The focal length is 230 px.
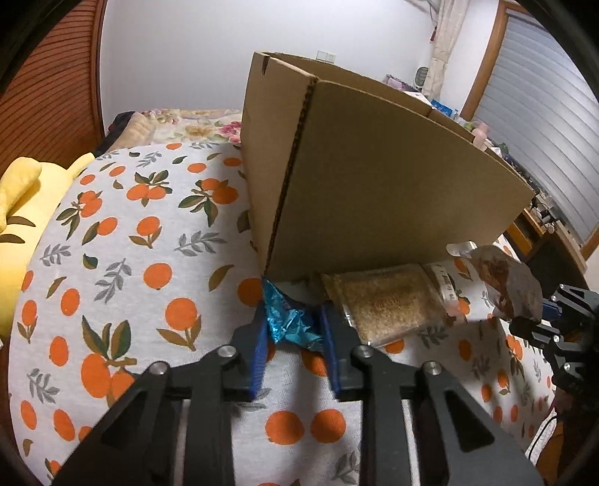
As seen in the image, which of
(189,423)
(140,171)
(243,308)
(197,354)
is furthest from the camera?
(140,171)

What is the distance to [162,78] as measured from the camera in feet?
3.935

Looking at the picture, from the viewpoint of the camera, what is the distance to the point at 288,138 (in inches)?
3.22

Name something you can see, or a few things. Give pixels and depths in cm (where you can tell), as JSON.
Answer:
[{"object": "cloth-covered table", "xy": [131, 262], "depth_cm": 13.1}, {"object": "yellow plush toy", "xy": [23, 209]}, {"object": "tall open cardboard box", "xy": [374, 194], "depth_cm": 10.3}, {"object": "crumpled blue foil snack", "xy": [290, 322], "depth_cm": 11.1}]

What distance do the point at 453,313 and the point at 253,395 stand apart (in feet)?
0.579

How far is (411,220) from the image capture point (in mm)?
127

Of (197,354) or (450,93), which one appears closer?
(197,354)

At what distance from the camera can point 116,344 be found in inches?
3.71

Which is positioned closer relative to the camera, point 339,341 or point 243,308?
point 339,341

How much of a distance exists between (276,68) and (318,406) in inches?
7.36

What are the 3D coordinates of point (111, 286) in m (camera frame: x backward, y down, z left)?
(-0.114, 0.026, 0.124)

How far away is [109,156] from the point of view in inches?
7.91

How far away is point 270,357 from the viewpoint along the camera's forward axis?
0.388ft

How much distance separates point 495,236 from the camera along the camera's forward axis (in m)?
0.210

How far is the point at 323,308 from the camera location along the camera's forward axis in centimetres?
11.5

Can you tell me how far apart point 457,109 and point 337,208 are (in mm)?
2163

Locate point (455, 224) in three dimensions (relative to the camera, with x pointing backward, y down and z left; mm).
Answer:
(-148, -18, -123)

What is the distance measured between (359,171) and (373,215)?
32mm
